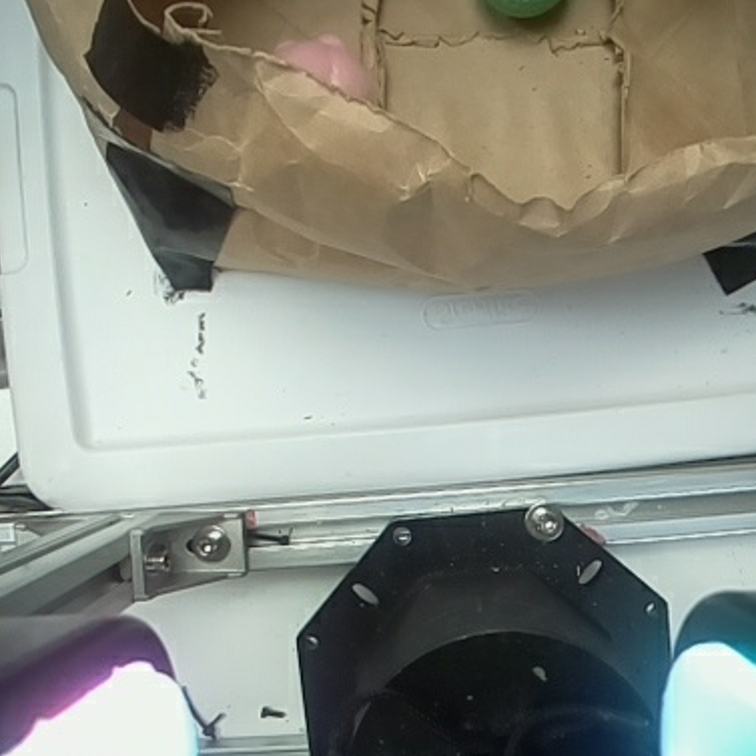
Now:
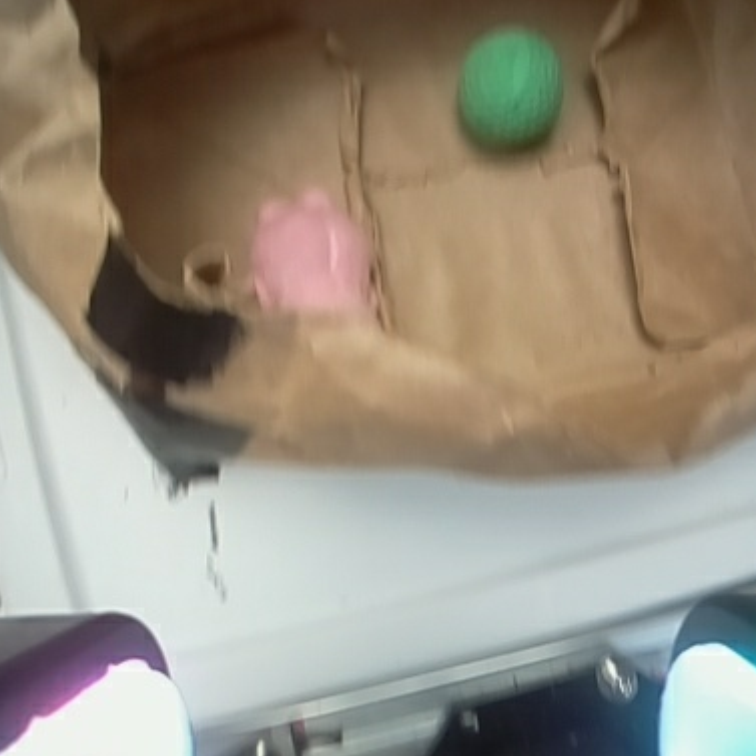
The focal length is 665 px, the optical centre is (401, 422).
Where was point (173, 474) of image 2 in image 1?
[172, 281]
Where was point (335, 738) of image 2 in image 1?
[283, 539]
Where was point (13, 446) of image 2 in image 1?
[37, 239]
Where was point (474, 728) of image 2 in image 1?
[406, 542]
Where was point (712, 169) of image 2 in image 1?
[713, 62]
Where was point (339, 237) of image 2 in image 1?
[343, 70]
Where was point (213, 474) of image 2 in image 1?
[208, 285]
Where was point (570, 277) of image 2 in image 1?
[561, 148]
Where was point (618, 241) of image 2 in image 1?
[612, 120]
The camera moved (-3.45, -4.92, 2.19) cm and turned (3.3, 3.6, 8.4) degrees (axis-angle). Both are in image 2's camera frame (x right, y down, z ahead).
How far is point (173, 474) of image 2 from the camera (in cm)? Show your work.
In image 1: (172, 281)
Lens distortion: small
With the camera's turn undone = (172, 281) rotated by (-3.3, -3.6, -8.4) degrees = (111, 356)
Shift in y = 356 - 474 = -118 px
Pixels from centre = 356 - 422 = -66 px
Depth = (focal length * move down - pixels from centre * move ahead) / shift = (665 * (-4.92) - (-66) * 2.19) / (-118) = (-3271.8 - (-144.54)) / (-118) = -3127.26 / (-118) = 26.5 cm
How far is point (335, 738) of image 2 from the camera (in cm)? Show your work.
In image 1: (283, 539)
Lens distortion: small
With the camera's turn undone = (283, 539) rotated by (-3.3, -3.6, -8.4) degrees = (259, 600)
Shift in y = 600 - 738 = -138 px
Pixels from centre = 600 - 422 = 178 px
Depth = (focal length * move down - pixels from centre * move ahead) / shift = (665 * (-4.92) - 178 * 2.19) / (-138) = (-3271.8 - 389.82) / (-138) = -3661.62 / (-138) = 26.5 cm
